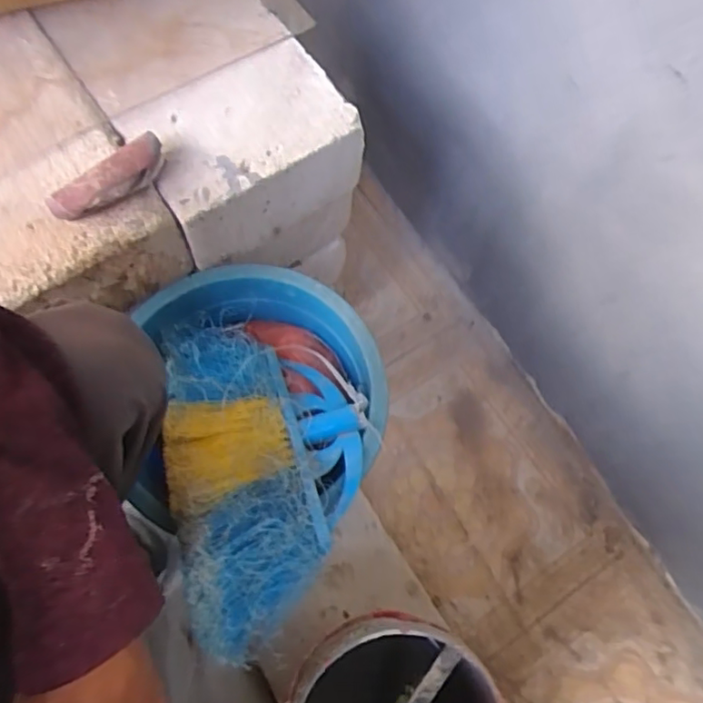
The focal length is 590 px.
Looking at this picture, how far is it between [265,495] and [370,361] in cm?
16.1

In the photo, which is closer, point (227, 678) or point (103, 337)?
point (103, 337)

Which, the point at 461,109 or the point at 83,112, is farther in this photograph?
the point at 461,109

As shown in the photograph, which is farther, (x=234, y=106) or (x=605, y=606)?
(x=605, y=606)

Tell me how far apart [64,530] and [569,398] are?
2.310 feet

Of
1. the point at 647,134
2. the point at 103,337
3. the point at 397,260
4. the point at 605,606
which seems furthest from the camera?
the point at 397,260

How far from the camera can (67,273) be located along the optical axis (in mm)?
486

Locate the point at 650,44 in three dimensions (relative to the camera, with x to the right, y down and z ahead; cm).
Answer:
(23.3, -23.9, 46.1)

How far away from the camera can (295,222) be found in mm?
635

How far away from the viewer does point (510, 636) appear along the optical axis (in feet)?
2.557

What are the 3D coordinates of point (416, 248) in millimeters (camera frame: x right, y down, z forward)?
(106, -168, 965)

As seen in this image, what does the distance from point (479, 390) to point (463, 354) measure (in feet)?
0.195

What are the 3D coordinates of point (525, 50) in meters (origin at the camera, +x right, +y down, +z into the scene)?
(0.169, -0.293, 0.578)

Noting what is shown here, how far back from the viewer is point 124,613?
293 millimetres

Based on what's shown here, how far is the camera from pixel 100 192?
19.07 inches

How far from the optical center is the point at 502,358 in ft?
3.000

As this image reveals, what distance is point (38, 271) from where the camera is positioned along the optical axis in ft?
1.579

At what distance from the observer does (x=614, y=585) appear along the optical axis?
810mm

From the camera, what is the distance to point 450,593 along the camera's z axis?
79.1 cm

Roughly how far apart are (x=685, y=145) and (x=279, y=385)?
39.3 cm

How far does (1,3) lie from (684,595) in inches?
40.83

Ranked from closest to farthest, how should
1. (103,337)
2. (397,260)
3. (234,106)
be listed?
(103,337)
(234,106)
(397,260)

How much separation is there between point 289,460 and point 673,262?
387 millimetres
